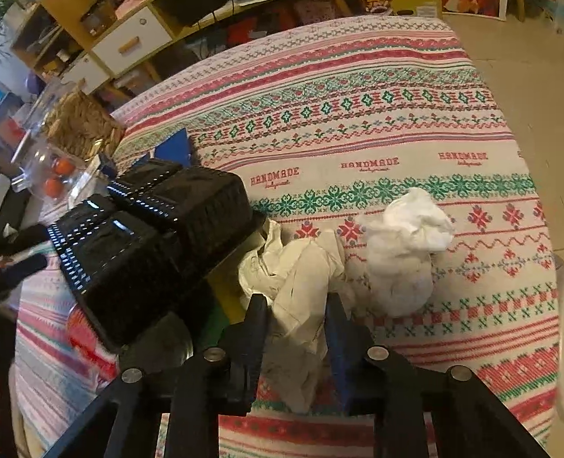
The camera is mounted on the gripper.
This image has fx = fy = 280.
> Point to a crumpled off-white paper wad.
x=299, y=270
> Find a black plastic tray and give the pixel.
x=149, y=248
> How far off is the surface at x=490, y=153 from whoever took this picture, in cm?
15 cm
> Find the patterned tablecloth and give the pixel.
x=339, y=95
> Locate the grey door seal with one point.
Not in view
